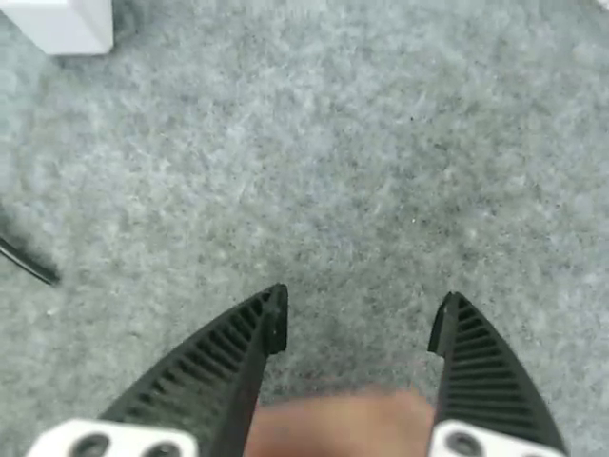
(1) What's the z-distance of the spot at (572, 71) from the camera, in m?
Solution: 0.173 m
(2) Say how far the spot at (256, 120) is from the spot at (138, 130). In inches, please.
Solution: 1.5 in
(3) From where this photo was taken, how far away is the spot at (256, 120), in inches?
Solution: 5.7 in
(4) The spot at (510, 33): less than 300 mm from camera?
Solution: yes
